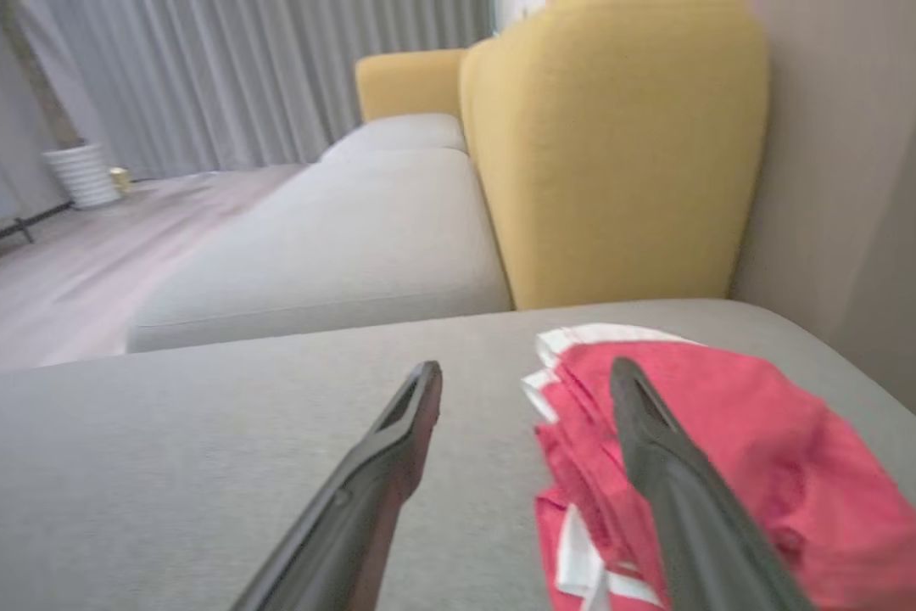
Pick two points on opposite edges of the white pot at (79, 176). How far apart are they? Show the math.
Physical size: about 29.2 cm
Opposite edges: (62, 183), (108, 166)
Apparent size = sqrt((108 - 62)^2 + (183 - 166)^2) = 49 px
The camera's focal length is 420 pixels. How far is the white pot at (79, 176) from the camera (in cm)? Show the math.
Distance = focal length * physical size / apparent size = 420 * 29.2 / 49 = 250.3 cm
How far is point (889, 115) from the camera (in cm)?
36.7
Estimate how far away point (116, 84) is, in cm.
292.2
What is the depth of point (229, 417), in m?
0.32
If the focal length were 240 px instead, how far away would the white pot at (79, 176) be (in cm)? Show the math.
Distance = focal length * physical size / apparent size = 240 * 29.2 / 49 = 143.0 cm
